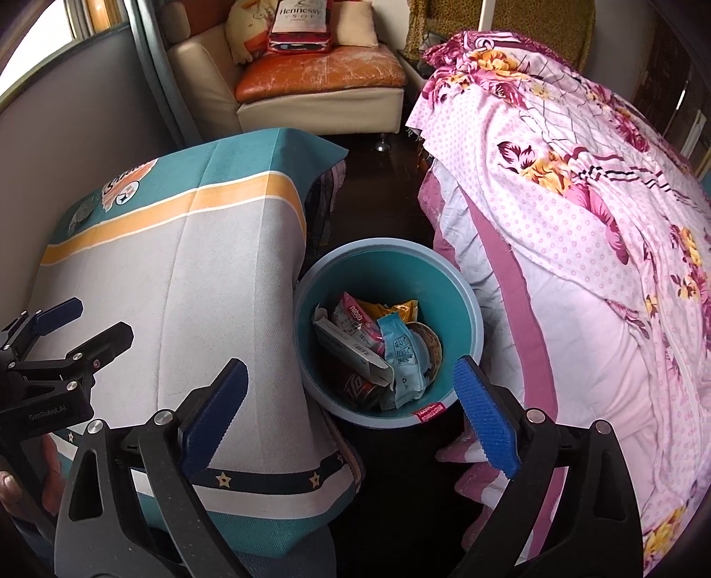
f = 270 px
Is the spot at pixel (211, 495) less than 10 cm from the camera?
No
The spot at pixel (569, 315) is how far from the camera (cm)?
Roughly 22.4 cm
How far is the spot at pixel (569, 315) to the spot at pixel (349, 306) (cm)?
Roughly 28.5 cm
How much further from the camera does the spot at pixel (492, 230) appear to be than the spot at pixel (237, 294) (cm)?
Roughly 10.1 cm
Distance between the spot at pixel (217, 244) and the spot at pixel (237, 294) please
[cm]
Roughly 7.7 cm
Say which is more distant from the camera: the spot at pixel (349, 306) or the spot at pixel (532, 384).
The spot at pixel (349, 306)
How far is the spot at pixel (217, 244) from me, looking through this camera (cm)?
Roughly 29.4 cm
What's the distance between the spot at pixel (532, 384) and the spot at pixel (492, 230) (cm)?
Roughly 22.7 cm
